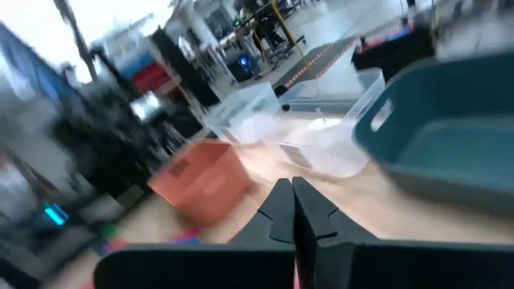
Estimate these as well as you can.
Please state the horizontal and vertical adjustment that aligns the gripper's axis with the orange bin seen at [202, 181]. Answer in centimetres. Left 10.0 cm and down 13.8 cm
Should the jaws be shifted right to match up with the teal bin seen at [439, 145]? Yes
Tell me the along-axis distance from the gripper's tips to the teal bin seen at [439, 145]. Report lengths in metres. 0.182 m
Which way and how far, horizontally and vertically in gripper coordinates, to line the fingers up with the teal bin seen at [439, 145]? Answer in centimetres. Right 19.5 cm and down 4.8 cm
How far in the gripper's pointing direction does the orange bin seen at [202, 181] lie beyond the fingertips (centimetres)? 26.1 cm
